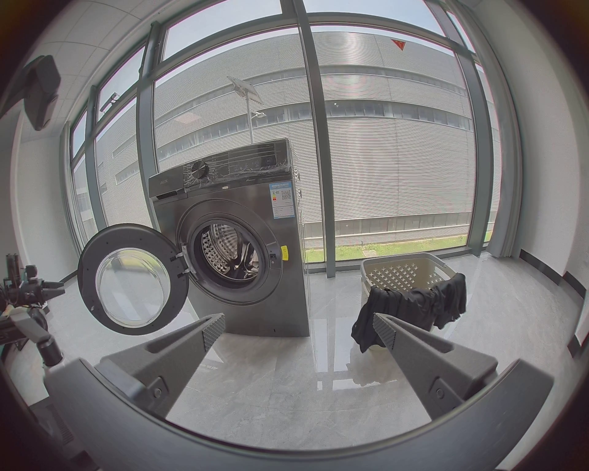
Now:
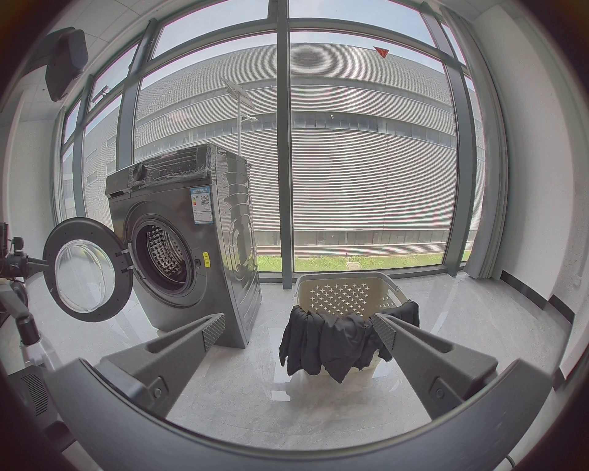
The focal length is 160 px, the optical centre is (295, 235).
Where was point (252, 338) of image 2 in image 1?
[313, 325]
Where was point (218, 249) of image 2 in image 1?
[298, 241]
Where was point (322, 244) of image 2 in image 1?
[360, 232]
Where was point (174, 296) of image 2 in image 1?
[238, 295]
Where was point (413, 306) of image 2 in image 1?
[462, 277]
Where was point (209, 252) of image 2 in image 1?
[288, 245]
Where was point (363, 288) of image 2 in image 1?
[412, 268]
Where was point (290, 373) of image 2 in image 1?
[363, 350]
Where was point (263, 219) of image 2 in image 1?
[304, 212]
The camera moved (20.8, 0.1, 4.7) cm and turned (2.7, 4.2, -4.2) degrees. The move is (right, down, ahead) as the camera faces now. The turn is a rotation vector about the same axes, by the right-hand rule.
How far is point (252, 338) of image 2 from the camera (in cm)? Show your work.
Same point in image 1: (313, 325)
Lens distortion: too large to triangulate
Depth ≈ 69.5 cm
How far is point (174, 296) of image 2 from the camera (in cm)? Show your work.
Same point in image 1: (238, 295)
Lens distortion: too large to triangulate
Depth ≈ 54.1 cm
